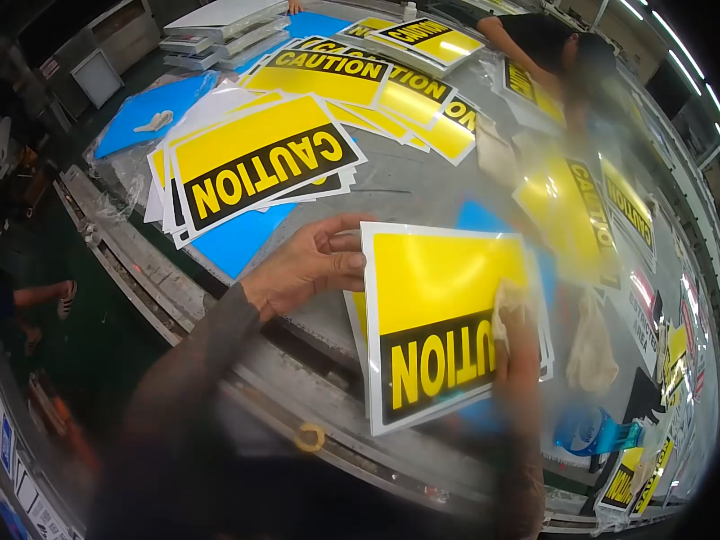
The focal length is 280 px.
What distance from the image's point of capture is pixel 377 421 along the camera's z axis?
0.291 metres

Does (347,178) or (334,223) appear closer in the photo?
(334,223)

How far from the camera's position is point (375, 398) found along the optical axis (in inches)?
11.45

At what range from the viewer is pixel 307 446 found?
0.947 feet

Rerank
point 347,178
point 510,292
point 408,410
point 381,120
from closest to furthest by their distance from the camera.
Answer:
point 408,410
point 510,292
point 347,178
point 381,120

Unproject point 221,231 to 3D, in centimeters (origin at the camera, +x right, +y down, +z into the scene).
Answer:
(-23.3, -6.6, 42.2)

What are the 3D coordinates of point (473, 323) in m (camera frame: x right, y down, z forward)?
(0.168, 0.078, 0.378)

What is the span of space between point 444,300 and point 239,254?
1.045 feet

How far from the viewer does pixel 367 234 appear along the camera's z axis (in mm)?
297

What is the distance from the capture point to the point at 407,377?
317 millimetres

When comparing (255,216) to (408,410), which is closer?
(408,410)

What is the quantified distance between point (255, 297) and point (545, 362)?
19.04 inches

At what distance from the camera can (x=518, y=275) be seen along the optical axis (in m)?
0.424

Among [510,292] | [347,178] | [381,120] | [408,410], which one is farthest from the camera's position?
[381,120]

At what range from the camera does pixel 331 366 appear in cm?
42.6

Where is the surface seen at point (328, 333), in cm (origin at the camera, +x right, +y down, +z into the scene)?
(-4.5, 9.2, 39.1)

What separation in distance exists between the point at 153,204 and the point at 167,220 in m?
0.064

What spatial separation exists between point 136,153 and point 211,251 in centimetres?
38.4

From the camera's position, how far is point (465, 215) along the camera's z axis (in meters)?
0.471

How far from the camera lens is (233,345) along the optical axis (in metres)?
0.301

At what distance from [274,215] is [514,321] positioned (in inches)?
16.89

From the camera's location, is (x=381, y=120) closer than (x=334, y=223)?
No

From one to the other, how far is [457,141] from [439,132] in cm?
4.4
